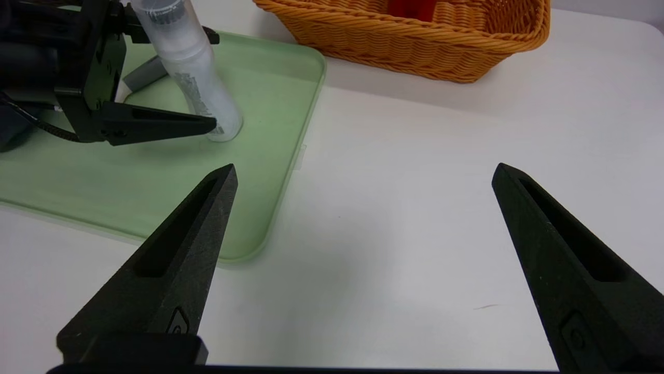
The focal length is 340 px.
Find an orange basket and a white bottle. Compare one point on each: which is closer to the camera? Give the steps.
Orange basket: at (450, 48), depth ≈ 33.1 cm
White bottle: at (167, 16), depth ≈ 23.0 cm
Comparison: 23.0 < 33.1
Closer: white bottle
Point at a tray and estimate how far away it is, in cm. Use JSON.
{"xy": [109, 187], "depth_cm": 33.4}
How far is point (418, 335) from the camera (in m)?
0.274
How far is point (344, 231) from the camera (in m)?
0.315
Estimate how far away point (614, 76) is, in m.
0.401
